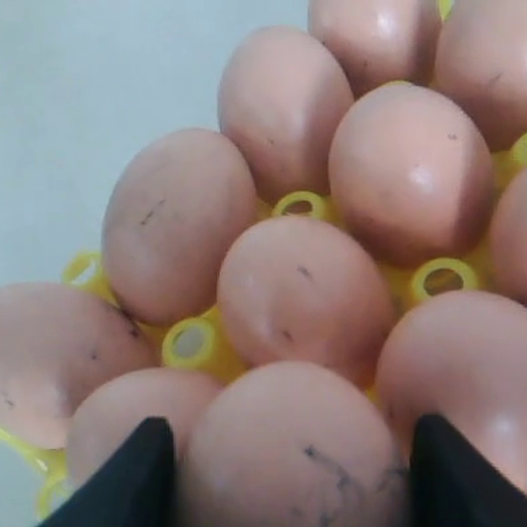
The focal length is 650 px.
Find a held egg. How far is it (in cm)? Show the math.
Position in the image: (293, 518)
Opposite edges: (175, 498), (408, 498)
Apparent span = 408 − 175 = 233 px
Real span ≈ 3.5 cm
Depth = focal length × real span ÷ apparent span = 650 × 3.5 ÷ 233 = 9.8 cm
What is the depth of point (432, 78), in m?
0.207
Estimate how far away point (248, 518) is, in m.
0.090
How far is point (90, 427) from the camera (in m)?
0.146
